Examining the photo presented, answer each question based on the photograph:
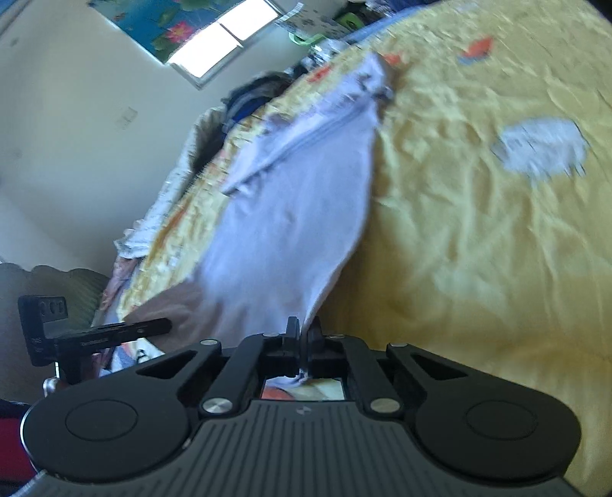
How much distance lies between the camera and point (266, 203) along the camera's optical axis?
374 millimetres

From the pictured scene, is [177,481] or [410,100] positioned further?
[410,100]

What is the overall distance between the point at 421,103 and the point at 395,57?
9.51 inches

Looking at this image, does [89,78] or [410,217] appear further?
[89,78]

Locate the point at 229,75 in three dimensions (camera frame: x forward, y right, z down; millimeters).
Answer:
(2039, -616, -1542)

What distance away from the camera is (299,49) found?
7.032 feet

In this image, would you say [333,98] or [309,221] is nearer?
[309,221]

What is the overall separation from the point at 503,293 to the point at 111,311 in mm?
1505

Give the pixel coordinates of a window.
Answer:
[226,34]

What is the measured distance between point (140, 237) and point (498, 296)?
4.449 ft

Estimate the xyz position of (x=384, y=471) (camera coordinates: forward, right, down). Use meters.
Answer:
(0.037, 0.014, 0.037)

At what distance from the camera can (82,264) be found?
78.72 inches

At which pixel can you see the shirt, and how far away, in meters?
(298,213), 0.295 meters

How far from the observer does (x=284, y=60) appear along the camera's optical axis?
7.040ft

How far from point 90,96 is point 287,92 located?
201.3 cm

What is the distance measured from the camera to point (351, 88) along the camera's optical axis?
0.363m

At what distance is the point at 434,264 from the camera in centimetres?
15.3

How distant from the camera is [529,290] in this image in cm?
10.3

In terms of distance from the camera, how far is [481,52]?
23.3 centimetres
